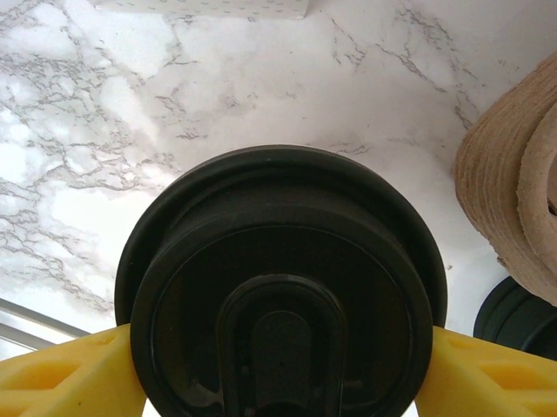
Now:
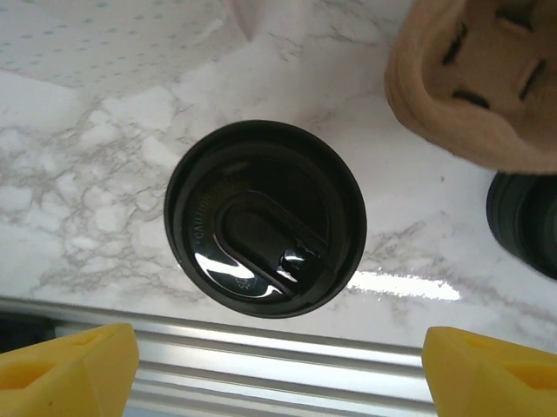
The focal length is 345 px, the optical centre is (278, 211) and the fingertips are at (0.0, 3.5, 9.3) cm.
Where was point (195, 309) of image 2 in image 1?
[100, 321]
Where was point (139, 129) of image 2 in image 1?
[108, 61]
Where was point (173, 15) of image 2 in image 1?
out of view
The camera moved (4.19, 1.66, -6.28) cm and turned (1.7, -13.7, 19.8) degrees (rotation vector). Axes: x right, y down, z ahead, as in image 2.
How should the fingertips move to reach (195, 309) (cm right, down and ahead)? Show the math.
In image 1: (100, 321)
Lens distortion: small
Without the rotation = (100, 321) rotated by (-1.7, 13.7, -19.8) degrees = (237, 361)
Disparity in y = 361 - 309 = 52 px
Pixels from centre = 361 - 211 = 150 px
Depth = (focal length × move down - pixels from centre × move ahead) / disparity = (345 × 1.66 - 150 × (-6.28)) / 52 = (572.7 - (-942)) / 52 = 1514.7 / 52 = 29.1 cm
Right of the camera = (x - centre x) × depth / focal length = (195 - 278) × 29.1 / 345 = -7.0 cm
Down from the camera = (y - centre y) × depth / focal length = (309 - 211) × 29.1 / 345 = 8.3 cm
From the fingertips = (right, down, depth) - fingertips = (-7.0, 8.3, 29.1) - (0.0, 3.5, 9.3) = (-7.0, 4.8, 19.8) cm
Between the fingers? no
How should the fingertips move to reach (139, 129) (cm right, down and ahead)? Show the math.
In image 1: (108, 61)
Lens distortion: small
Without the rotation = (108, 61) rotated by (-1.7, 13.7, -19.8) degrees = (167, 132)
Disparity in x = 167 - 139 = 28 px
Pixels from centre = 167 - 278 = -111 px
Depth = (focal length × move right - pixels from centre × move ahead) / disparity = (345 × 4.19 - (-111) × (-6.28)) / 28 = (1445.55 - 697.08) / 28 = 748.47 / 28 = 26.7 cm
Right of the camera = (x - centre x) × depth / focal length = (139 - 278) × 26.7 / 345 = -10.8 cm
Down from the camera = (y - centre y) × depth / focal length = (129 - 211) × 26.7 / 345 = -6.3 cm
From the fingertips = (right, down, depth) - fingertips = (-10.8, -6.3, 26.7) - (0.0, 3.5, 9.3) = (-10.8, -9.8, 17.4) cm
Between the fingers? no
